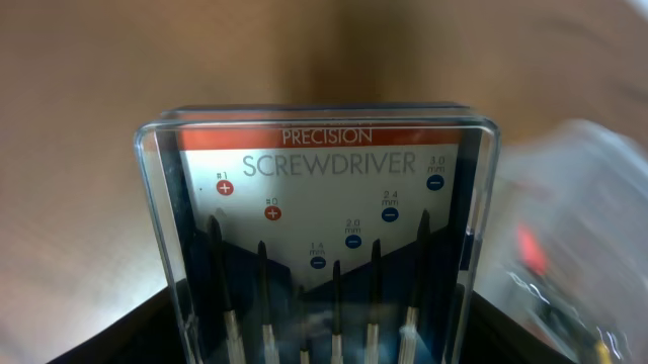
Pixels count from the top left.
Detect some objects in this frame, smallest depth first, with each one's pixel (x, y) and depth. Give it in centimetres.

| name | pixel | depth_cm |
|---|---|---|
| red plastic object | [532, 255] | 34.2 |
| clear plastic container | [565, 257] | 35.3 |

